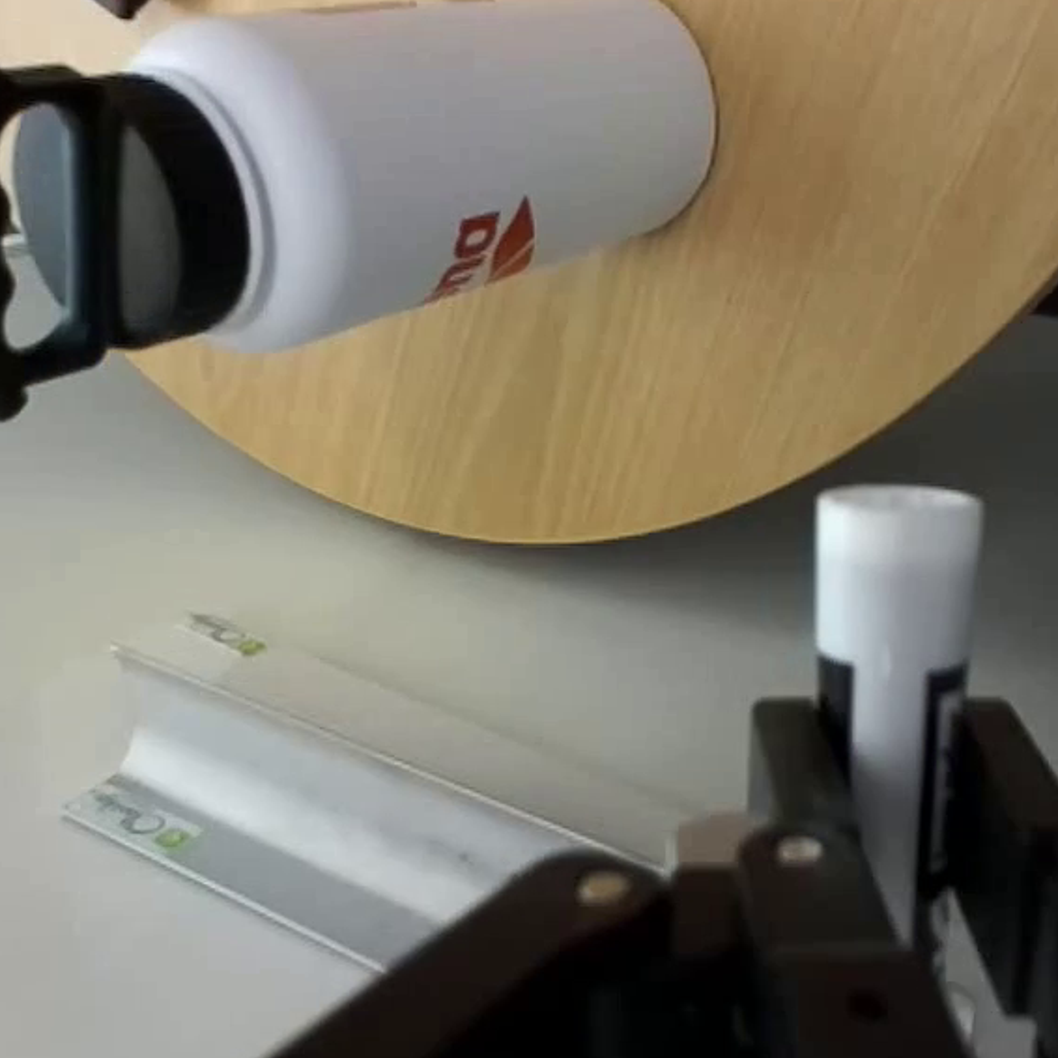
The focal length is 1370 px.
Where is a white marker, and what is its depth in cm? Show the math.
Location: (896, 531)
Edges: (821, 711), (953, 722)
Size in the image = √((953 - 821)² + (722 - 711)²) = 132 px
True size ≈ 1.5 cm
Depth = focal length × true size / size in the image = 1370 × 1.5 / 132 = 15.6 cm
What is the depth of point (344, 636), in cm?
59.2
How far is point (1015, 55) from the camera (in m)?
0.436
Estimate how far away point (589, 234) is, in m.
0.474
